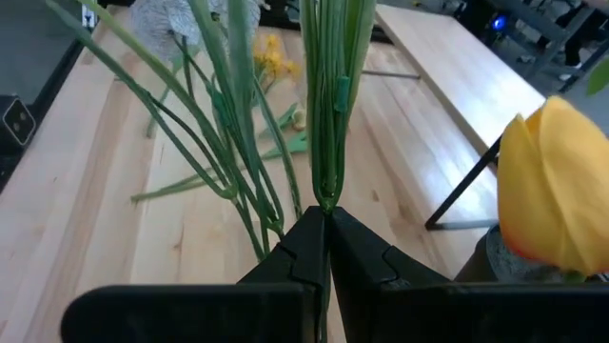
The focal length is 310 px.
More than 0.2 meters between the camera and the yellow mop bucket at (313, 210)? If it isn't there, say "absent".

absent

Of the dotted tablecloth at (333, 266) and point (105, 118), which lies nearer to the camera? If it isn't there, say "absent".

absent

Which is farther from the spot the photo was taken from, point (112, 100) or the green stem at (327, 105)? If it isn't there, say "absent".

Point (112, 100).

